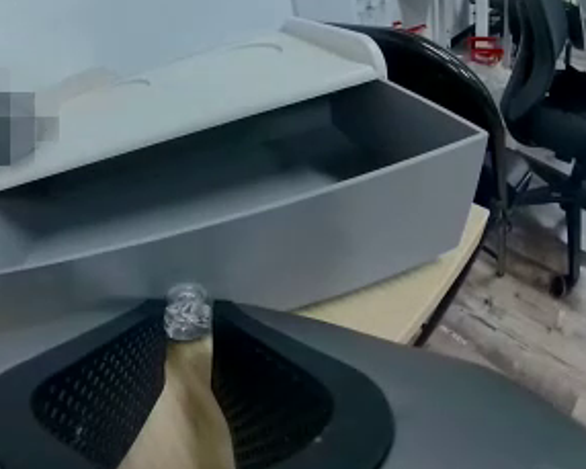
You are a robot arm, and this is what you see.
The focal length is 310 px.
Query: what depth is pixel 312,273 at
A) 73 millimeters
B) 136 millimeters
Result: B) 136 millimeters
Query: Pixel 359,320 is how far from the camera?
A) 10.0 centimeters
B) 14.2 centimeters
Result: B) 14.2 centimeters
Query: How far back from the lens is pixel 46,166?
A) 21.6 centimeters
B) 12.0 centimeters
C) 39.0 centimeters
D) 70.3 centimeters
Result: B) 12.0 centimeters
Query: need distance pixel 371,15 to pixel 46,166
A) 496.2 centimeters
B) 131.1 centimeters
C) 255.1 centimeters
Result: B) 131.1 centimeters
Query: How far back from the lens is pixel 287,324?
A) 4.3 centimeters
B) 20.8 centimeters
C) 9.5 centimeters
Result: C) 9.5 centimeters
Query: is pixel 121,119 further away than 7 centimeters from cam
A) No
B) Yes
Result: B) Yes
